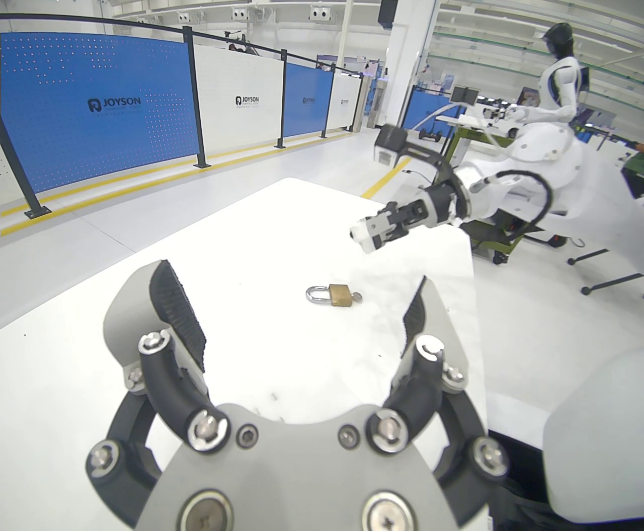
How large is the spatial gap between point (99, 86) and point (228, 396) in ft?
7.461

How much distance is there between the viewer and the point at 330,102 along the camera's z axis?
4034mm

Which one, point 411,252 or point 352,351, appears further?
point 411,252

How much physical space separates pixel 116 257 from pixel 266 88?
2.639 m

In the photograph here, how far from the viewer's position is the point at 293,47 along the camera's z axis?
193.55 inches

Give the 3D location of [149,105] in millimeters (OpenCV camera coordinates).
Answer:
(-1247, -1305, 1834)

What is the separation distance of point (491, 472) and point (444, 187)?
0.318m

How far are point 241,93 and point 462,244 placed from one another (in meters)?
2.891

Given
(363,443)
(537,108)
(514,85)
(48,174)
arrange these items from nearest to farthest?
(363,443) → (48,174) → (537,108) → (514,85)

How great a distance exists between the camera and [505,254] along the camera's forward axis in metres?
1.649

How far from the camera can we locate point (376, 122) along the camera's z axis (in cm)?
504.8

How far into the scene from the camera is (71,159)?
5.062 ft

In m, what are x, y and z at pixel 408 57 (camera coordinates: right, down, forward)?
(1.922, -3.907, 4.211)

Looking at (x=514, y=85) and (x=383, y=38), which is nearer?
(x=514, y=85)

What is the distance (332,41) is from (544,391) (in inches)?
253.81

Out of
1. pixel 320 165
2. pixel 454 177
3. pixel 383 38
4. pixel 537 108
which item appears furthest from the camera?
pixel 383 38

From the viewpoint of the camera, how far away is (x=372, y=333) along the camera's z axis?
0.357 meters

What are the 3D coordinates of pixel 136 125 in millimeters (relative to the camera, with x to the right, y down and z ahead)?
(-1339, -1128, 1821)

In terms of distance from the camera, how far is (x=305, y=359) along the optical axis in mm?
312

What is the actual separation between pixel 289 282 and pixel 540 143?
0.379 metres

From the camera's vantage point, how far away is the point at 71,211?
155.6 centimetres

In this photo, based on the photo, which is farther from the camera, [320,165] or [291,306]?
[320,165]

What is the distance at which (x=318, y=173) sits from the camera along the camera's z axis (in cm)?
282.9
